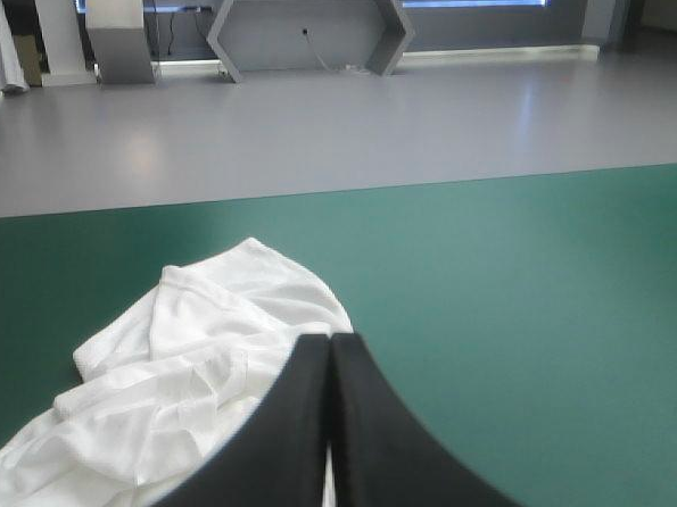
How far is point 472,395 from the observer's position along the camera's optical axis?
0.421m

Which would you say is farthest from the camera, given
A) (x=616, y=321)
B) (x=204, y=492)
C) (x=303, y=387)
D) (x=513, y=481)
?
(x=616, y=321)

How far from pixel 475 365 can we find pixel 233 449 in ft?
1.299

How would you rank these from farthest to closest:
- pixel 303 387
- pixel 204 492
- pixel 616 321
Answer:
pixel 616 321, pixel 303 387, pixel 204 492

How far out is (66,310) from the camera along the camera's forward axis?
1.700ft

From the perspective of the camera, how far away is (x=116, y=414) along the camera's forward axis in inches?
14.89

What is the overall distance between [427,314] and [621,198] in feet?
1.199

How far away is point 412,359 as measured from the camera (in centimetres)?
45.5

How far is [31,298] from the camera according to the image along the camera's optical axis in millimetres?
537

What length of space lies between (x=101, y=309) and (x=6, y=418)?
133 millimetres

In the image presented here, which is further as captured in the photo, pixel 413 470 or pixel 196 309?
pixel 196 309

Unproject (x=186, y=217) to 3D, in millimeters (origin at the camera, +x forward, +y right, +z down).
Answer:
(687, -187, -44)

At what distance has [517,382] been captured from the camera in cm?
43.2

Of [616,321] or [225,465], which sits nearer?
[225,465]

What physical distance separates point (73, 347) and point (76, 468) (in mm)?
141

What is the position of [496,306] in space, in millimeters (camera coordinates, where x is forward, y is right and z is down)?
(516, 143, 48)

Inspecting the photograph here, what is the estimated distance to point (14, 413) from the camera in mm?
409

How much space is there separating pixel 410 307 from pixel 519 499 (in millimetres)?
200

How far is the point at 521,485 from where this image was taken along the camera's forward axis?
1.161ft

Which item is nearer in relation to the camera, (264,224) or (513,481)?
(513,481)

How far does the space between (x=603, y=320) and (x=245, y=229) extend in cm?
38.3

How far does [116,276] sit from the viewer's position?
568 millimetres

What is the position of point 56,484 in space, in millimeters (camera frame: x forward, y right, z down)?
(354, -173, 142)
